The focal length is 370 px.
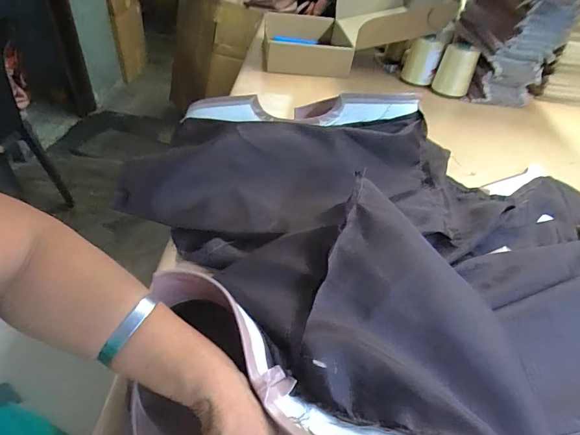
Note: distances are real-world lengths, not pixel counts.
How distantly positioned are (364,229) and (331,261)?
5.9cm

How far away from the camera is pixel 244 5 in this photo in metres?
1.869

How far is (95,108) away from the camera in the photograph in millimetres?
2483

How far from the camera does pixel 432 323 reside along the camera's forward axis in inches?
12.66

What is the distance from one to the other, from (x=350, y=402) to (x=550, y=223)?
45.0 centimetres

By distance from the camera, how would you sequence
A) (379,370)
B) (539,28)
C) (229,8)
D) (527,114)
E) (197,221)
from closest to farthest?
1. (379,370)
2. (197,221)
3. (539,28)
4. (527,114)
5. (229,8)

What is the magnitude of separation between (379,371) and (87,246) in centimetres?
24.7

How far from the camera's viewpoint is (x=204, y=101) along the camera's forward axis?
597mm

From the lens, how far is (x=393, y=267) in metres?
0.366

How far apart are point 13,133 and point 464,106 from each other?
1.525 meters

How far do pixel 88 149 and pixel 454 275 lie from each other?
2.209 metres

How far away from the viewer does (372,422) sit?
0.887ft

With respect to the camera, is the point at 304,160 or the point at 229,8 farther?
the point at 229,8

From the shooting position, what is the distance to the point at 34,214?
0.271 metres

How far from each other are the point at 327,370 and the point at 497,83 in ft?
2.763

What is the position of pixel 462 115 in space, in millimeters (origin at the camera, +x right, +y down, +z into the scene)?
(400, -236, 862)

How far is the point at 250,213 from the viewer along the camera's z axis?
0.474 metres

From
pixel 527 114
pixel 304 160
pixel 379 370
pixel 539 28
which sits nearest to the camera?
pixel 379 370

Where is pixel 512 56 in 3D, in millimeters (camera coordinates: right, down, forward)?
(487, -351, 810)

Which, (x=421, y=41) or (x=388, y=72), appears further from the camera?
(x=388, y=72)

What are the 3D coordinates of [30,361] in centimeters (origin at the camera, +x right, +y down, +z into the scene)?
(-40.7, 22.6, 58.1)

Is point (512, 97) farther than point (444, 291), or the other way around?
point (512, 97)

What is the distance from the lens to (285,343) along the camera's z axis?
0.317 m
